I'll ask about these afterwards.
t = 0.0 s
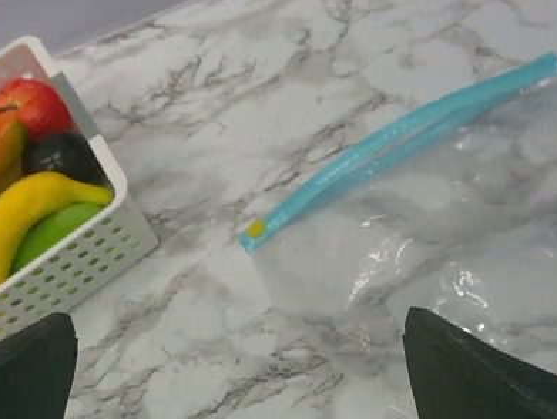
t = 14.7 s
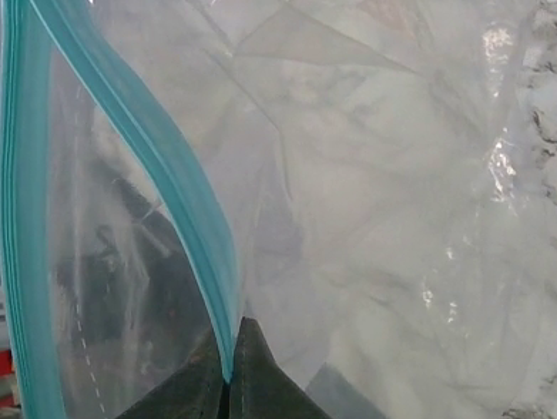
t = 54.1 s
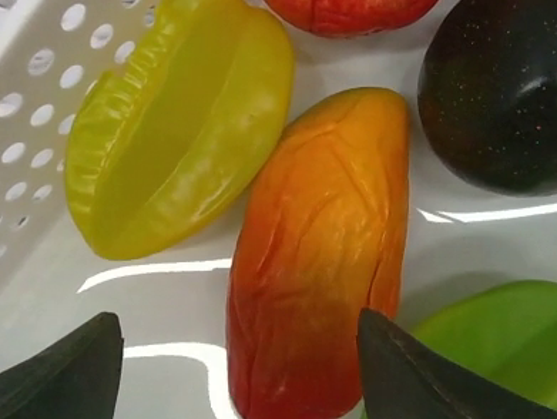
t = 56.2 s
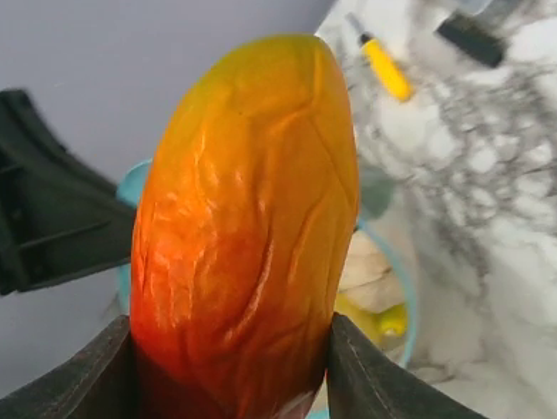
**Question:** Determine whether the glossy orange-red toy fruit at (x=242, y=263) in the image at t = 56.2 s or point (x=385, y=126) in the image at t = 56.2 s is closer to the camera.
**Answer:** glossy orange-red toy fruit at (x=242, y=263) in the image at t = 56.2 s

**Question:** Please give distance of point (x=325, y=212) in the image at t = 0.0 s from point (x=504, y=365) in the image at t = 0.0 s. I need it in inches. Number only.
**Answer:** 13.1

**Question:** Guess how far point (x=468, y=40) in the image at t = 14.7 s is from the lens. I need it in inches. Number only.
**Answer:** 13.4

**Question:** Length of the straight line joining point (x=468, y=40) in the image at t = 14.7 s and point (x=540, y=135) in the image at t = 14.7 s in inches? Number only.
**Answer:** 2.8

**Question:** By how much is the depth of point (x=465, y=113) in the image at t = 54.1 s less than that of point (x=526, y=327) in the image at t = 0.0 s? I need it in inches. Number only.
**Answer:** 8.2

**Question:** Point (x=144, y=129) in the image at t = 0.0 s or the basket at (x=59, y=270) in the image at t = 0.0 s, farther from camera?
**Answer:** point (x=144, y=129) in the image at t = 0.0 s

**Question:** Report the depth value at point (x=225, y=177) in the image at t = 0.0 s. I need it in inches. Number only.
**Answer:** 18.4

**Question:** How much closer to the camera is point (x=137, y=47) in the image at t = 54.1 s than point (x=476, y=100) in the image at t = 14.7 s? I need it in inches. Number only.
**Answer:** 6.4

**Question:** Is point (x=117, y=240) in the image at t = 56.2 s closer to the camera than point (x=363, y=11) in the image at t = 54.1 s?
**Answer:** no

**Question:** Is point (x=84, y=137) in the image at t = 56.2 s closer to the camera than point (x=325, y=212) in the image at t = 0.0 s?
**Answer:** no

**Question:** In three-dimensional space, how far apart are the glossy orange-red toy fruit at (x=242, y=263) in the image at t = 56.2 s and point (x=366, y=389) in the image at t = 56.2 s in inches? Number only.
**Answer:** 1.4

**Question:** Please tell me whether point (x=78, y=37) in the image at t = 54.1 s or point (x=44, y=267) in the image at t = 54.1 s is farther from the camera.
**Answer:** point (x=44, y=267) in the image at t = 54.1 s

